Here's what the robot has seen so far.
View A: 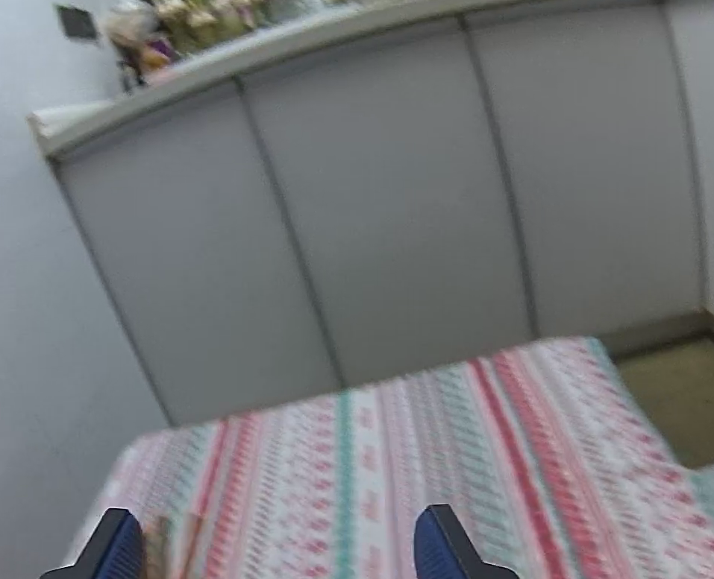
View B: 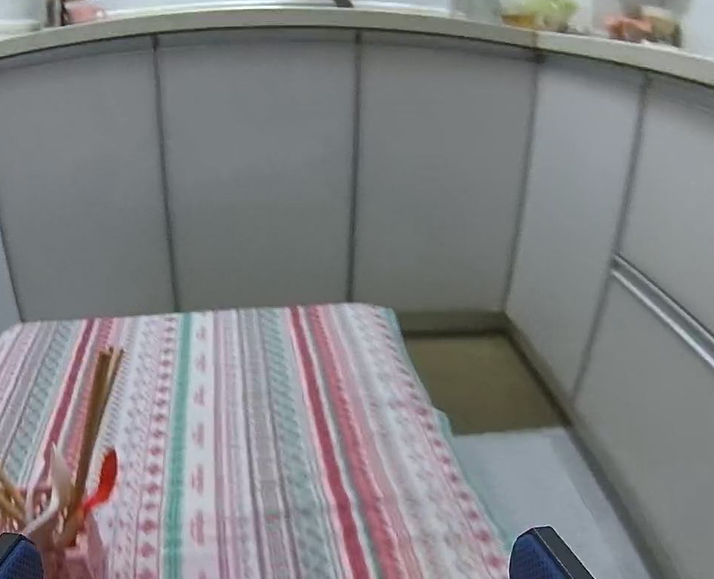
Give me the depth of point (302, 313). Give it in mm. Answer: 821 mm
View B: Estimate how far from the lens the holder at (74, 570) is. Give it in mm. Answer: 315 mm
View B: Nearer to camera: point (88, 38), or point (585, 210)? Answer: point (88, 38)
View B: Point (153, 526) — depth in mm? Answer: 446 mm
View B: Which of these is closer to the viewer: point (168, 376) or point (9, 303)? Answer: point (168, 376)
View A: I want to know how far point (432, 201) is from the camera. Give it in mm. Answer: 974 mm
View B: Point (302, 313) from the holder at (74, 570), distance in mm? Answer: 542 mm
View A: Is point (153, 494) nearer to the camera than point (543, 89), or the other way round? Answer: point (153, 494)
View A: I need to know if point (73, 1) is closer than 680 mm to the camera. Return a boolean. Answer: false
